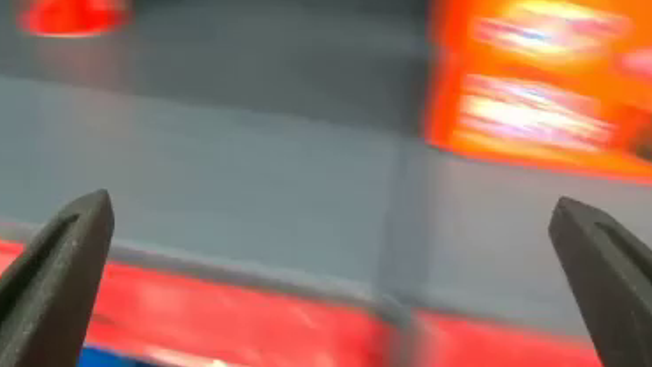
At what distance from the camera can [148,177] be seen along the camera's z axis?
29.2 centimetres

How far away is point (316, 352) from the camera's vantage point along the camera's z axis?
25.0cm

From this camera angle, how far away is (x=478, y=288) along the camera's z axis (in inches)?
9.75

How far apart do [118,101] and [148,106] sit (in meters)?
0.02

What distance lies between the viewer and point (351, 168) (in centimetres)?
30.8

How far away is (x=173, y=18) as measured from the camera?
17.18 inches

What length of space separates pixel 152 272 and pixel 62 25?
0.770 ft

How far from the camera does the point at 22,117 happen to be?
328 mm

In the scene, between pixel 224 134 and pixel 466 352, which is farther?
pixel 224 134

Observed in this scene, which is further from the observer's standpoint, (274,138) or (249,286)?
(274,138)

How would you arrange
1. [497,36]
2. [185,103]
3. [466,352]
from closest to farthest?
1. [466,352]
2. [497,36]
3. [185,103]

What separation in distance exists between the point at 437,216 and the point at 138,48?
0.783 ft

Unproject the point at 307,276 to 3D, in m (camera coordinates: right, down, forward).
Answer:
(-0.008, 0.040, 0.248)

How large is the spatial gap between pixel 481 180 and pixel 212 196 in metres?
0.14

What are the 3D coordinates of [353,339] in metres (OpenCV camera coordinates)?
(0.011, 0.066, 0.244)

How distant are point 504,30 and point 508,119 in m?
0.05

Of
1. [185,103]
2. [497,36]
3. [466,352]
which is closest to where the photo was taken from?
[466,352]

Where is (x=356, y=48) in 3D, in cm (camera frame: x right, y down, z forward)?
(2.0, -9.2, 41.3)

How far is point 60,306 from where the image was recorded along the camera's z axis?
0.305 ft

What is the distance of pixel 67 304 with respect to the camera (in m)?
0.10

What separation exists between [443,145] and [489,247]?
0.249ft

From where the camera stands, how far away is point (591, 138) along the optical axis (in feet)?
1.02
